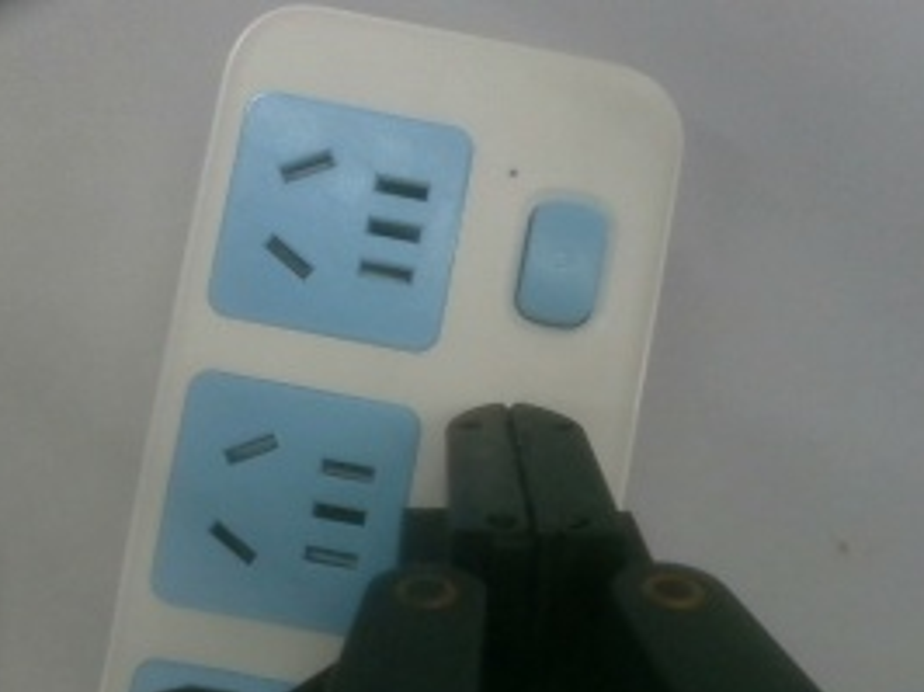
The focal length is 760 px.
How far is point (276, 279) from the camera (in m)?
0.110
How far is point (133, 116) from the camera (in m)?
0.139
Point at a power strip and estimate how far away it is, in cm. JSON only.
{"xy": [439, 199], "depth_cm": 11.1}
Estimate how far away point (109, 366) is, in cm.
13.7
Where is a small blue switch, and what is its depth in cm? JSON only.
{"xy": [567, 248], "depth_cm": 11.0}
